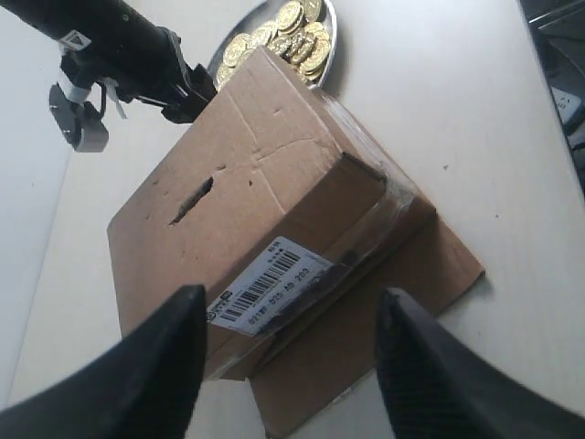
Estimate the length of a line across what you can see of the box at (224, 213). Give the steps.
True span ≈ 15.5 cm
Edges: (165, 157), (316, 302)
Span in the image = √((316 - 165)² + (302 - 157)²) = 209 px
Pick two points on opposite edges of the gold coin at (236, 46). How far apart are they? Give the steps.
True span ≈ 4.2 cm
Edges: (225, 64), (245, 34)
Span in the image = √((245 - 225)² + (64 - 34)²) = 36 px
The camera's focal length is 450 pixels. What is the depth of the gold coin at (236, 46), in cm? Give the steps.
Distance from the camera = focal length · true span / span in the image = 450 · 4.2 / 36 = 52.5 cm
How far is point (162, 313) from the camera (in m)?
0.10
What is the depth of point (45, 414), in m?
0.06
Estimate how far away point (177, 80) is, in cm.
37.4
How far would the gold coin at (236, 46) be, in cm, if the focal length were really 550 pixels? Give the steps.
Distance from the camera = focal length · true span / span in the image = 550 · 4.2 / 36 = 64.2 cm
